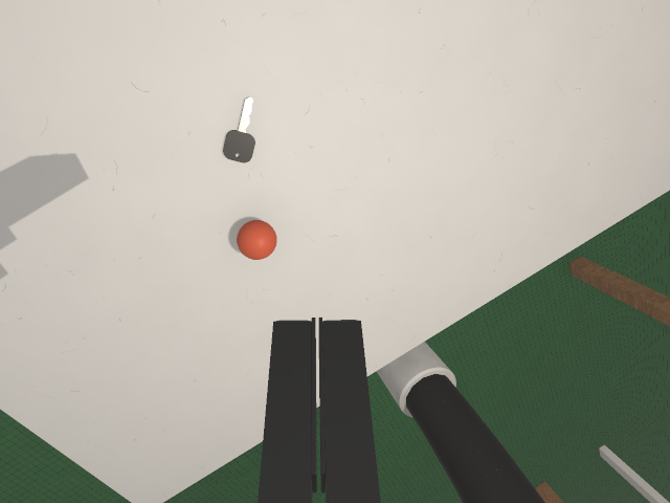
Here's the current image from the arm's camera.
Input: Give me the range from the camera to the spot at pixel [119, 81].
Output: I'd estimate 31.9 centimetres.
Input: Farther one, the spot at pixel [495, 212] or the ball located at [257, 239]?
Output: The spot at pixel [495, 212] is farther.
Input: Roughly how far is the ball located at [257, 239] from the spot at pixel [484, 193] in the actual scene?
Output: I get 28.2 centimetres.
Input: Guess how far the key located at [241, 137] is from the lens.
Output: Around 36.5 centimetres.
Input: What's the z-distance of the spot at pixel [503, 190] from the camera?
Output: Approximately 49.4 centimetres.
